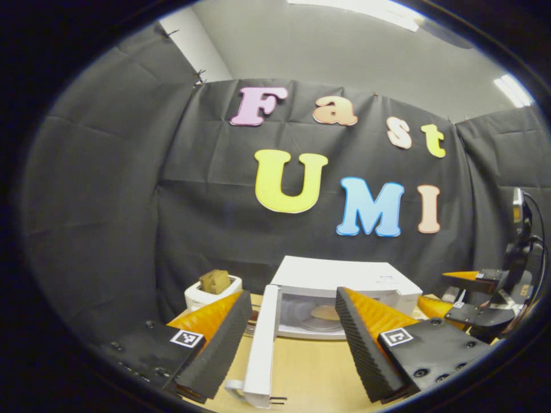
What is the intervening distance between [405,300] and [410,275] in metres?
0.564

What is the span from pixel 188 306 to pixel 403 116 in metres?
1.590

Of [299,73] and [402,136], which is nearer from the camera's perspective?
[402,136]

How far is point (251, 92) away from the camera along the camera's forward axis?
0.952m

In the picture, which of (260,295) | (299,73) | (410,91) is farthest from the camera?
(299,73)

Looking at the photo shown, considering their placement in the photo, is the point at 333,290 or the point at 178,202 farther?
the point at 178,202

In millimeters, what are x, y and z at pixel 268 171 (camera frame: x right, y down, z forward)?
(-33, -184, 842)

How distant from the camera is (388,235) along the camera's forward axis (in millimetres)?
771

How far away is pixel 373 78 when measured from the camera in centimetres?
145.6

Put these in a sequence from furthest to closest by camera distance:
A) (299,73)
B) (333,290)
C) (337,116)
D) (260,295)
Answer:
(299,73) → (337,116) → (260,295) → (333,290)

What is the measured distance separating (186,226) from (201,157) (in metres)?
0.393

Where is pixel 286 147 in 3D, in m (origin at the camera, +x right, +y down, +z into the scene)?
(0.049, -0.336, 0.878)

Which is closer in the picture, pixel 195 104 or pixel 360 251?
pixel 360 251

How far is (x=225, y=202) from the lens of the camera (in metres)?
0.816

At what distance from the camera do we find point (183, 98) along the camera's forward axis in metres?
0.860

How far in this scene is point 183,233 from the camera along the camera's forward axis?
80.8 cm

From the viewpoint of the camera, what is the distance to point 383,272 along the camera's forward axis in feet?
1.575

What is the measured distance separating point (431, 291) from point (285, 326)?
0.889 metres

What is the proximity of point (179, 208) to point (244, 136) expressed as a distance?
0.526 m

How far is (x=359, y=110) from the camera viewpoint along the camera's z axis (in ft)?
2.947

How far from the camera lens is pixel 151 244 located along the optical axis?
2.484 feet

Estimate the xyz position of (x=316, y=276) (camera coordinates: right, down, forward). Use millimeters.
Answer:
(112, 226, 474)

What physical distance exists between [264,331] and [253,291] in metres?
0.570
